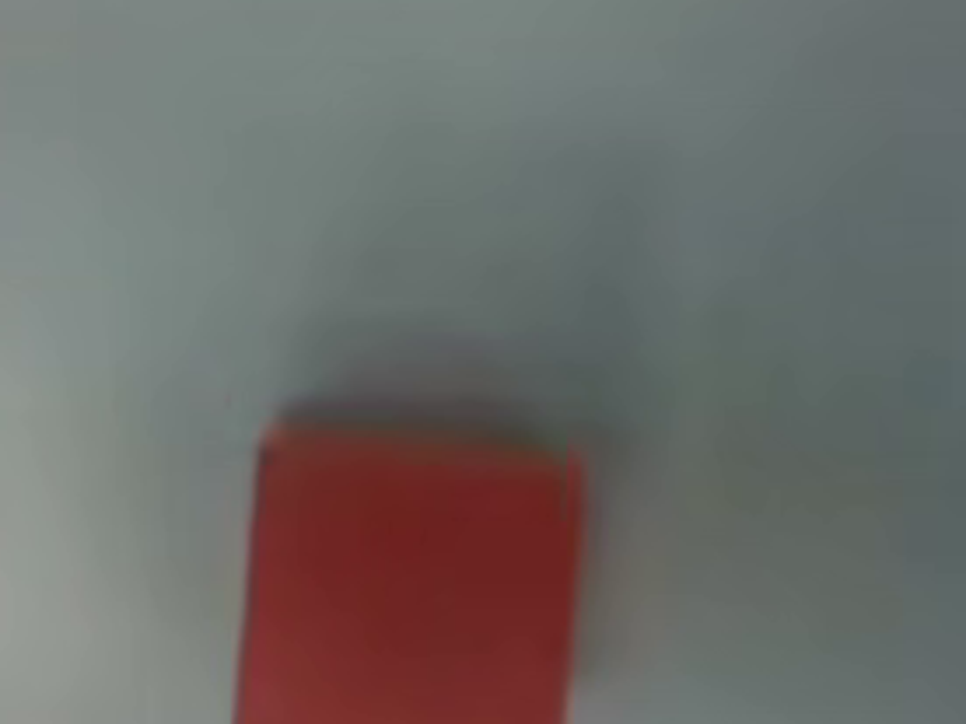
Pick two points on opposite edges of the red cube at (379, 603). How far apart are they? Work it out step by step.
True size ≈ 3.9 cm
Edges: (246, 590), (574, 624)
Size in the image = √((574 − 246)² + (624 − 590)²) = 330 px
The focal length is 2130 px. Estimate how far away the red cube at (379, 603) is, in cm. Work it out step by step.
Depth = focal length × true size / size in the image = 2130 × 3.9 / 330 = 25.2 cm
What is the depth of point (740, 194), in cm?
29.3
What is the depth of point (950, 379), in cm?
29.5
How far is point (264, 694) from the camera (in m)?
0.251
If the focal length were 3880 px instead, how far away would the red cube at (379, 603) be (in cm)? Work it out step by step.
Depth = focal length × true size / size in the image = 3880 × 3.9 / 330 = 45.9 cm
